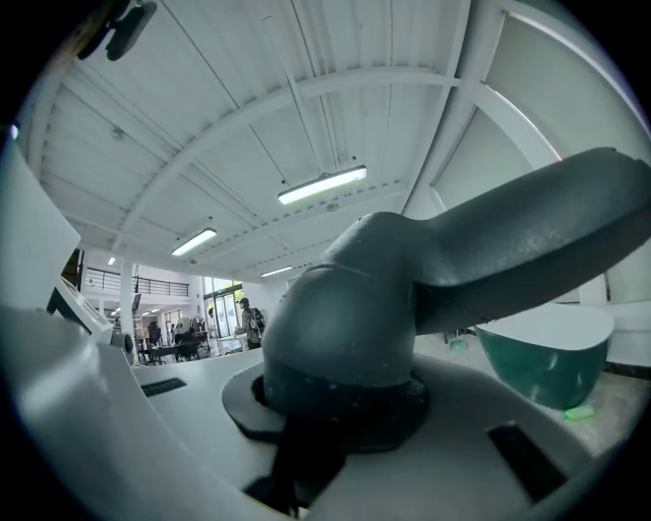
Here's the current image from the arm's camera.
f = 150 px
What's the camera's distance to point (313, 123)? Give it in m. Around 1.347 meters
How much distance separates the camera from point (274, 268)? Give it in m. Around 5.054 meters
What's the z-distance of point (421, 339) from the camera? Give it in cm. Around 252.8 centimeters
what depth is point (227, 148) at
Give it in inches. Around 50.7 inches
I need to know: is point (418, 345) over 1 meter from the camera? Yes
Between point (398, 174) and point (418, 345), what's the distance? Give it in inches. Around 121.6 inches
